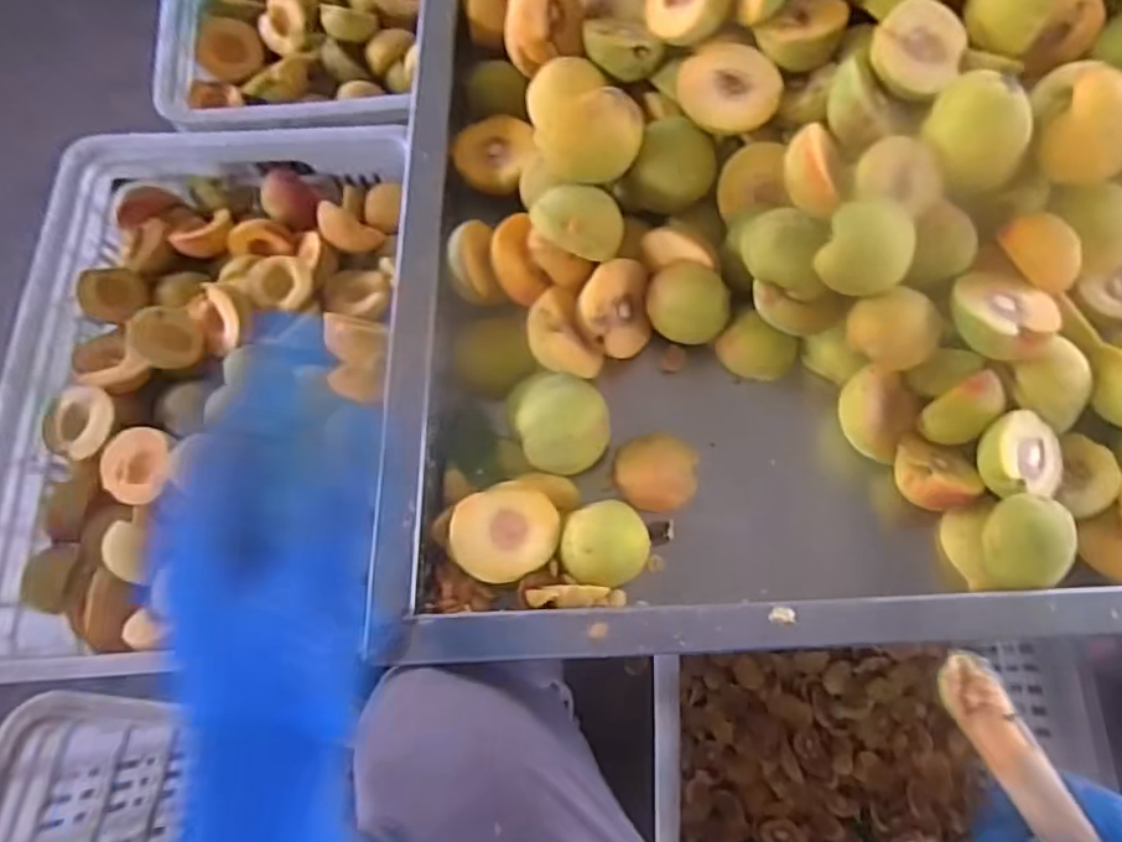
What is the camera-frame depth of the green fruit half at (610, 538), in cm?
45.9
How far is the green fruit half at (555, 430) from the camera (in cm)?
47.4
